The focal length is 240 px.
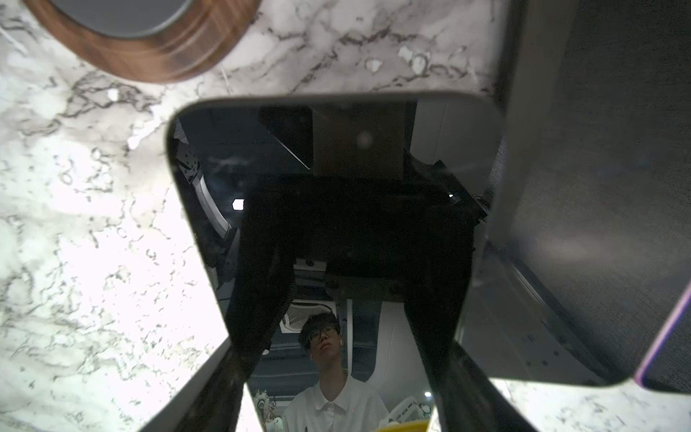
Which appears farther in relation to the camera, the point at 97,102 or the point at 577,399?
the point at 577,399

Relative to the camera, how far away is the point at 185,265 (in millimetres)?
117

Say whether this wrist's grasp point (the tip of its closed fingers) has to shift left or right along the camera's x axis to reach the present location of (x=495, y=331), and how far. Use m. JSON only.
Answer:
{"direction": "right", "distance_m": 0.067}

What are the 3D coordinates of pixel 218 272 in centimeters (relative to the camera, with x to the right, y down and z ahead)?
(-5.6, 3.0, 11.7)

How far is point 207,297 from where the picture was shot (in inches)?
4.83

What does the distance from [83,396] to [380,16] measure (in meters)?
0.278

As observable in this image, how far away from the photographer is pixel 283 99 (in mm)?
85

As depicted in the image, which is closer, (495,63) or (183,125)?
(495,63)

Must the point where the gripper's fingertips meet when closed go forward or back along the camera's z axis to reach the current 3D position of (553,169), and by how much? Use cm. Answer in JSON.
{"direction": "back", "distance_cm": 1.7}

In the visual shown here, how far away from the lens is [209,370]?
72 mm

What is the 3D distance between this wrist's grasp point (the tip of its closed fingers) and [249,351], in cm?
3.1

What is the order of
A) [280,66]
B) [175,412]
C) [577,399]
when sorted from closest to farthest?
[175,412]
[280,66]
[577,399]

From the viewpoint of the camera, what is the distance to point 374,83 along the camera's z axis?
80mm

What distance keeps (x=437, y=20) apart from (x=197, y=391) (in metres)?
0.119

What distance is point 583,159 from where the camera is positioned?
74mm

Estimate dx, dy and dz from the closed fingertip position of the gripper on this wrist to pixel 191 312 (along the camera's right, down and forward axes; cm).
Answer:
(-7.5, 0.2, 3.3)

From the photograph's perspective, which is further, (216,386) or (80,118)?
(80,118)

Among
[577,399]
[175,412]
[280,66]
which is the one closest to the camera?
[175,412]

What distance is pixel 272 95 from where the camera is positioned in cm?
8.5

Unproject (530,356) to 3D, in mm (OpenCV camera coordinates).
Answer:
(82, 59, 101)

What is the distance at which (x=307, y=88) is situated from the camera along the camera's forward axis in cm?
8.3

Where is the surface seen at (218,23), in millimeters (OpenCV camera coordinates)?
(-36, -53, 74)

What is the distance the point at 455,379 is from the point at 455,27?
9.9 centimetres

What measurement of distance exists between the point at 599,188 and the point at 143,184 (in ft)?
0.553

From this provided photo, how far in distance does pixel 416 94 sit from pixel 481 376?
0.082 metres

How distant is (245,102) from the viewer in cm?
8.7

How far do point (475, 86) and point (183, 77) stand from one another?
97 millimetres
